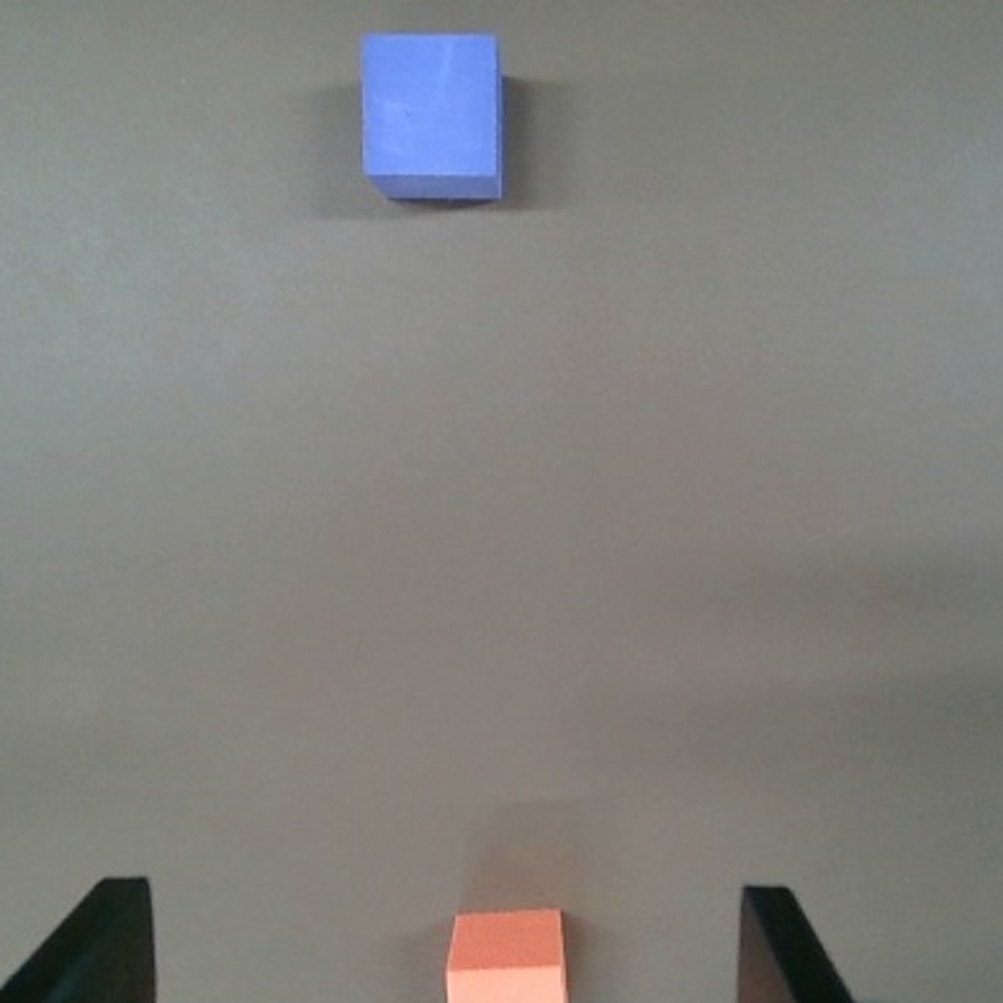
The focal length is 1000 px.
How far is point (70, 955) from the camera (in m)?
0.126
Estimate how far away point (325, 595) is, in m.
0.540
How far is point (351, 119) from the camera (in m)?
0.499
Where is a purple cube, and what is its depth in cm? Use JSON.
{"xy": [433, 117], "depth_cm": 43.9}
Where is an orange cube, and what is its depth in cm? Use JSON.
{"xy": [510, 993], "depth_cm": 51.4}
